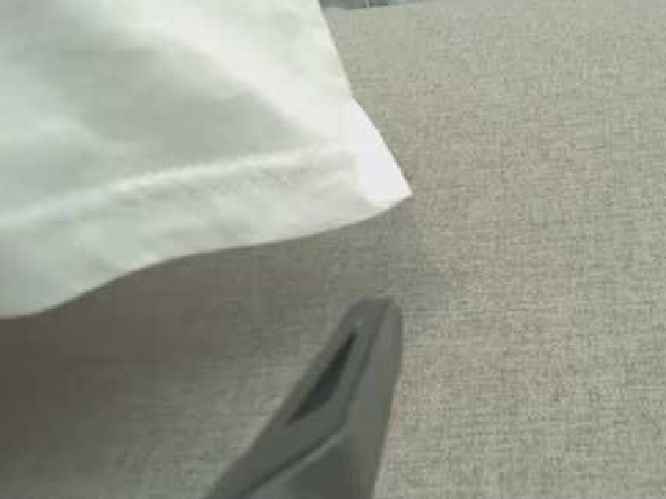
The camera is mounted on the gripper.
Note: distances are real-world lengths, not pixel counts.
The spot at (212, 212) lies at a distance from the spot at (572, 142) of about 4.8 in.
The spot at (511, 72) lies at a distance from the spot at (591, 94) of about 1.4 in.
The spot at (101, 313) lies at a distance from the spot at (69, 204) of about 3.4 in.
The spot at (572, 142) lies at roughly 9.1 in from the camera.
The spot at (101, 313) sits 9.0 in from the camera.
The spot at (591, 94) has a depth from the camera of 9.9 in.
